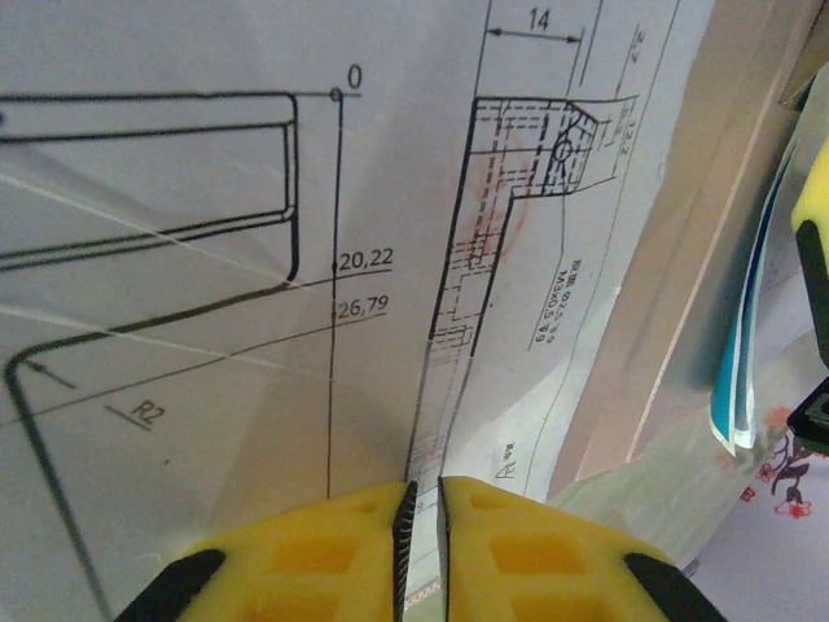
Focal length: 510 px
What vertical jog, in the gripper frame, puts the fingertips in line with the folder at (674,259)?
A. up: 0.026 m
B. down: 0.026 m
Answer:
A
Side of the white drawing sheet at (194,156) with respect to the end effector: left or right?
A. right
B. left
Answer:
B
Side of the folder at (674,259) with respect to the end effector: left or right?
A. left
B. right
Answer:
B
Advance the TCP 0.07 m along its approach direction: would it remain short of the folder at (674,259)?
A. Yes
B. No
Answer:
B
